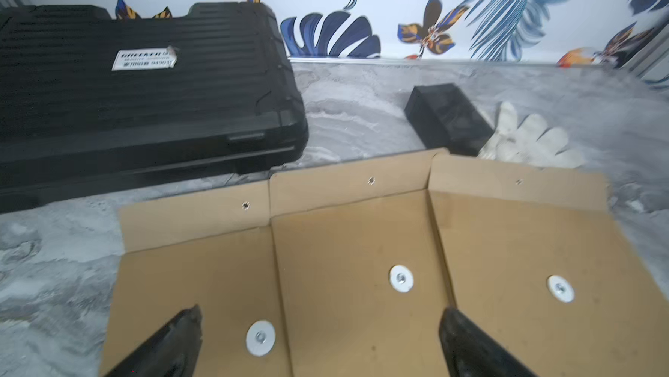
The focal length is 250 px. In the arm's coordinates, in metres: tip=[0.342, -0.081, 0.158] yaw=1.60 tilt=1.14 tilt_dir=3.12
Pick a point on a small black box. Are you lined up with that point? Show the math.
Small black box: at (444, 117)
Spot straight below the gripper: (301, 362)
Offset right in the image ≈ 0.182 m
Offset up in the image ≈ 0.256 m
Image right, in the arm's axes = (cos(yaw), sin(yaw)) = (cos(1.60), sin(1.60)) = (-0.029, 1.000)
Image up, in the arm's axes = (-sin(yaw), cos(yaw)) = (-1.000, -0.029)
Move = offset right * image right + offset up * image up = 0.182 * (-0.029, 1.000) + 0.256 * (-1.000, -0.029) = (-0.261, 0.175) m
Target = tip + move = (0.342, -0.081) + (-0.261, 0.175) = (0.081, 0.094) m
Distance to move = sqrt((-0.261)^2 + 0.175^2) = 0.314 m
Lined up (within 0.02 m)? 0.314 >= 0.02, so no
